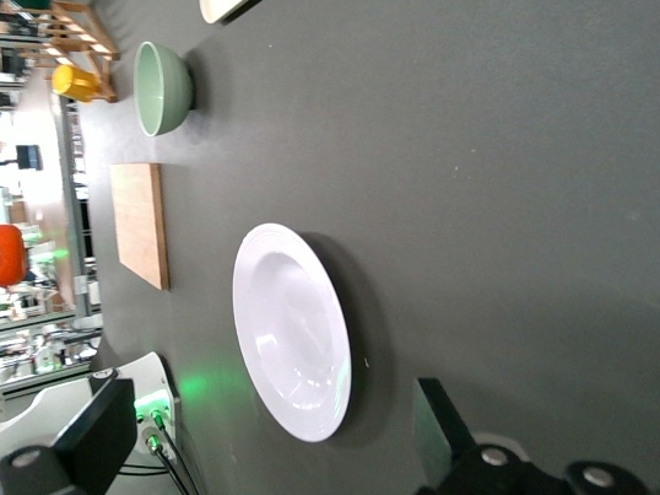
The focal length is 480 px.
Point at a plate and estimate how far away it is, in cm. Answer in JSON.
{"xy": [292, 328], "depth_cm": 51.1}
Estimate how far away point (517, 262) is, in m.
0.29
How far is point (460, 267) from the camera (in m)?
0.33
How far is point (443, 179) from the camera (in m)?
0.34
